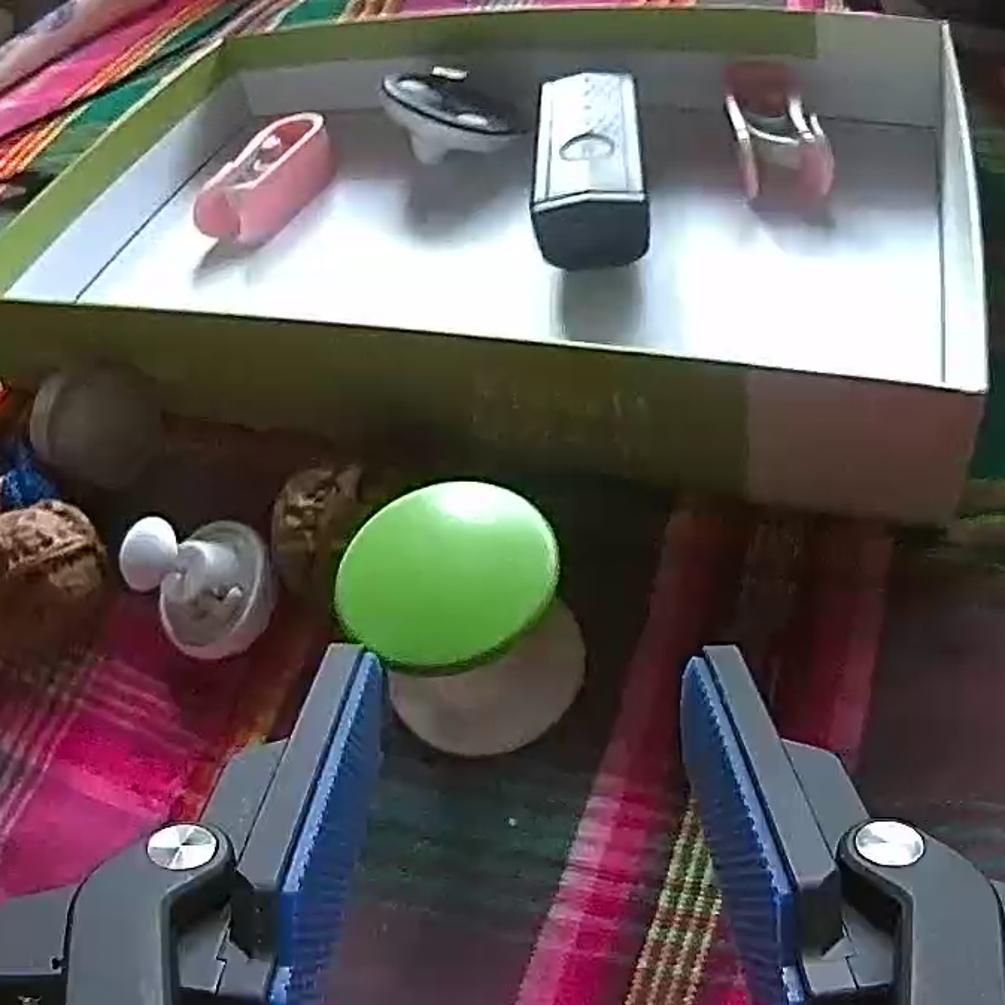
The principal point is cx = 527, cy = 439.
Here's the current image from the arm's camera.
Q: Taking the camera as the origin, where is the walnut? Express it as x, y, z in cm along x right, y down, z forward.
A: (-9.2, 2.7, 15.7)
Q: Tell me the x, y and z of the red clip as seen from the camera, in cm, with x right, y down, z forward.
A: (6.5, -7.9, 22.2)
Q: Express the location of the green-capped mushroom toy relative to the camera as a 3D vector in cm, with the axes being x right, y down, z forward.
A: (-1.0, 2.0, 13.0)
Q: how far is the black remote from the camera along each axis (x right, y down, z forward)? give three numbers in cm.
A: (1.5, -6.5, 20.8)
